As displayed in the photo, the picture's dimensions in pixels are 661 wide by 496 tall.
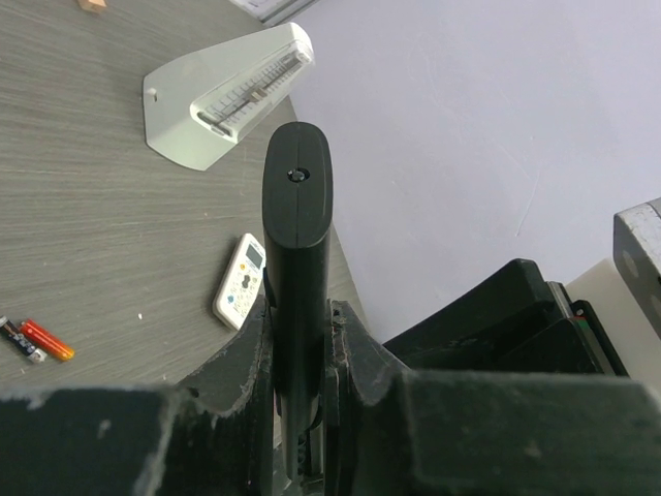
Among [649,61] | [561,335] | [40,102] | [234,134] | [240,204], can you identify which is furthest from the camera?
[649,61]

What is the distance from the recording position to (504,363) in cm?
20.0

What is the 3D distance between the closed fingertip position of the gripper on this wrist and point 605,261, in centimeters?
12.2

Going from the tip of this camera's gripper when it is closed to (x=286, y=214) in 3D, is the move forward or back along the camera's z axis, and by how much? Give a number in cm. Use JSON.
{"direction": "back", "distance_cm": 6.1}

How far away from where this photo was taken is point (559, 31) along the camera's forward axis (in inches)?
29.24

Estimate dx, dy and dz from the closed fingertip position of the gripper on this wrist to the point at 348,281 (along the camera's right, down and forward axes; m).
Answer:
(0.042, 0.046, 0.717)

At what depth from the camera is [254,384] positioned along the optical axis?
0.08 m

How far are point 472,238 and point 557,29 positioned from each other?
0.37 m

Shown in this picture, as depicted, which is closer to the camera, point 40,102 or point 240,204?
point 40,102

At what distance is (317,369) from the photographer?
0.12m

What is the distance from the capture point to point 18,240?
1.098ft

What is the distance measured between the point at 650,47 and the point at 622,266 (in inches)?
28.64

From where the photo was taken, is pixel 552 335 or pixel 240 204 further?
pixel 240 204

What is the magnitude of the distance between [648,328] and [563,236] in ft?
2.17

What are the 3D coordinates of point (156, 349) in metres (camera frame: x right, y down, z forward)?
(-0.166, 0.096, 0.416)

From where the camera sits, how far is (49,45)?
0.42 meters

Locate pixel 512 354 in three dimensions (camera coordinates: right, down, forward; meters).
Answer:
(0.079, 0.047, 0.197)

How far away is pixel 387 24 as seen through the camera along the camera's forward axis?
0.85 metres

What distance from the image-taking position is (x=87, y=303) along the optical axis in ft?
1.21

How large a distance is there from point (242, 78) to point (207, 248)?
19.7 centimetres

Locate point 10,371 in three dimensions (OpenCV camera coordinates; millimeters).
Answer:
(-224, 86, 301)

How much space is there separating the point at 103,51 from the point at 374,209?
1.789 feet

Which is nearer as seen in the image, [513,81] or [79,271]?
[79,271]

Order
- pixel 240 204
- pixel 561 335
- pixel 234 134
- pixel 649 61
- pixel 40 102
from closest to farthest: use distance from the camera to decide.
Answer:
pixel 561 335, pixel 40 102, pixel 234 134, pixel 240 204, pixel 649 61

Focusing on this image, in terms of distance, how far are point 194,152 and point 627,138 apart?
0.66 metres

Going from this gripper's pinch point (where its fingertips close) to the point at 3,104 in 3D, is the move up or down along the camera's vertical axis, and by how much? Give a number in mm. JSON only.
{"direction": "up", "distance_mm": 138}

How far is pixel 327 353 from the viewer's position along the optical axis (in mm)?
98
